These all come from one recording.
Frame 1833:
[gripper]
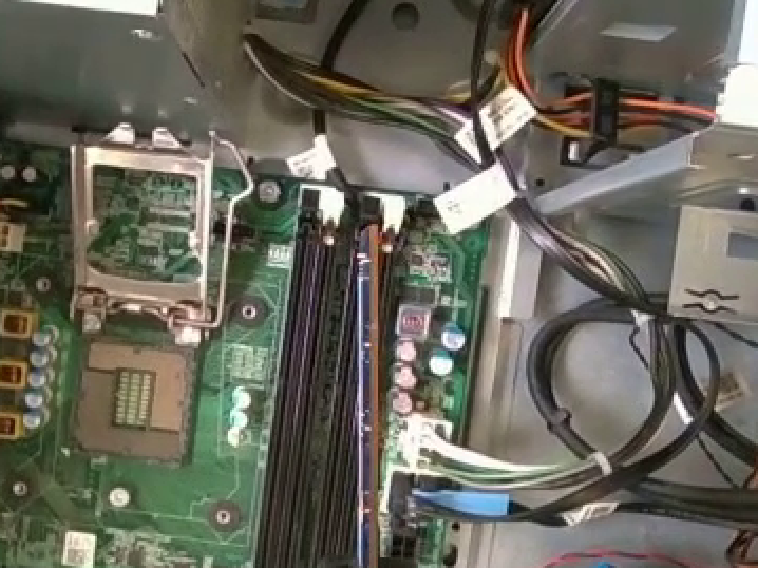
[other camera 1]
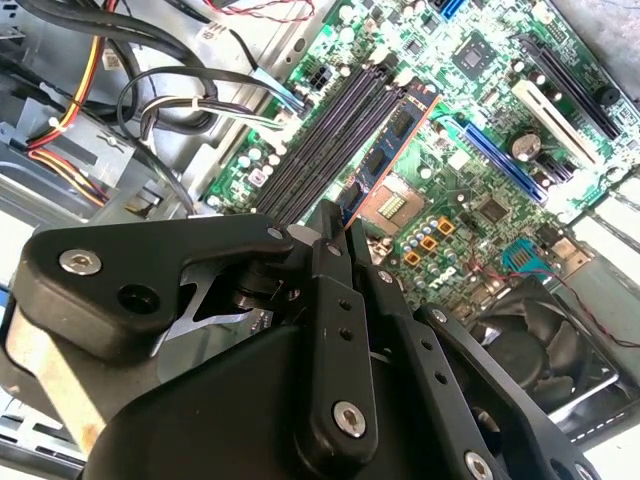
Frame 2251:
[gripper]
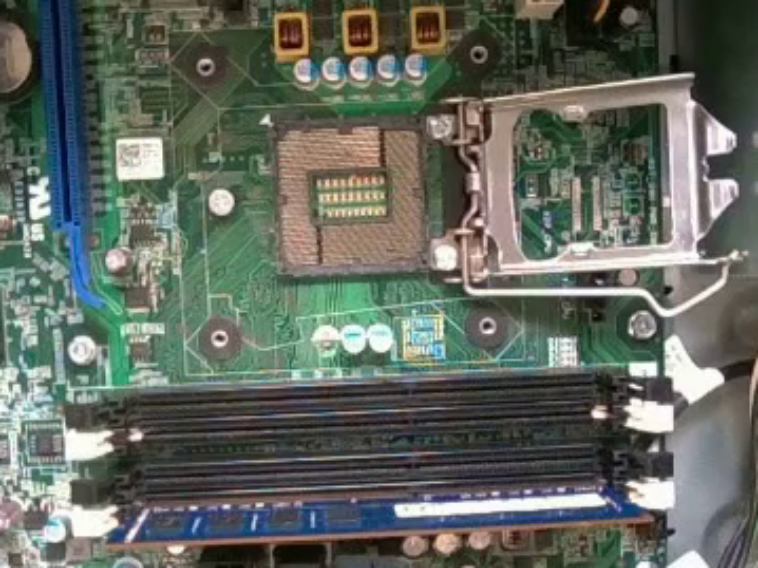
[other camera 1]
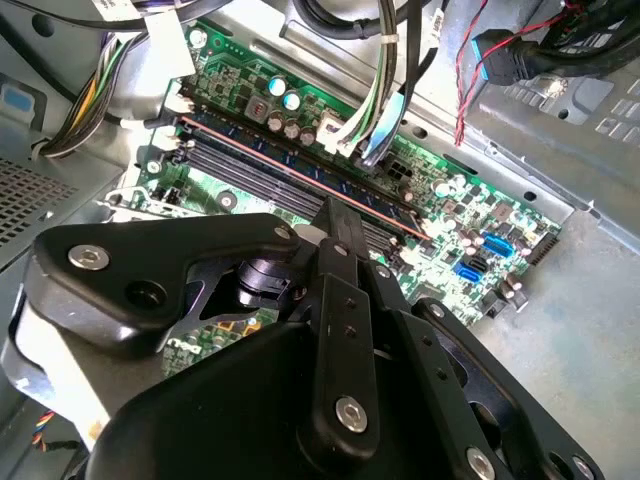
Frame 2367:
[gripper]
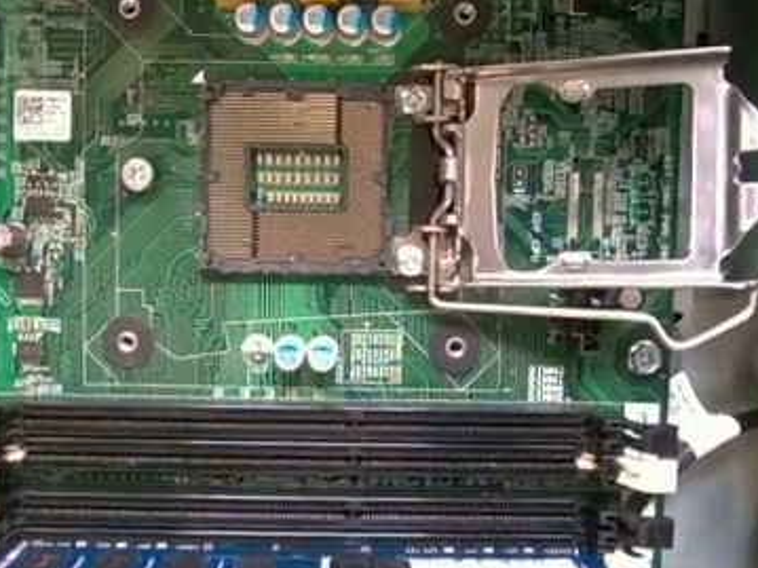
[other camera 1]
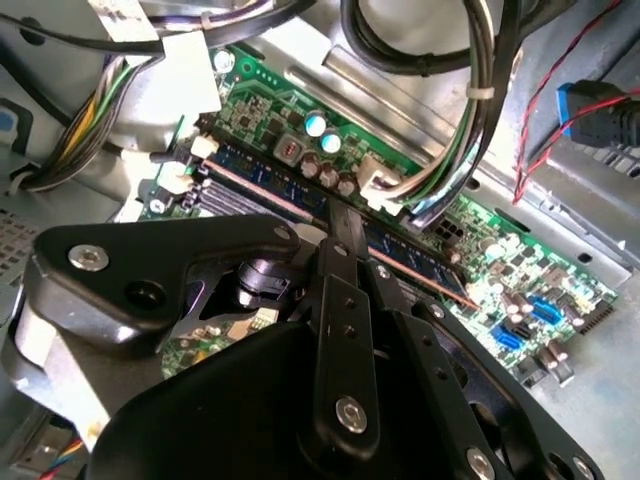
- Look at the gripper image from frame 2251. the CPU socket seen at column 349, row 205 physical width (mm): 41
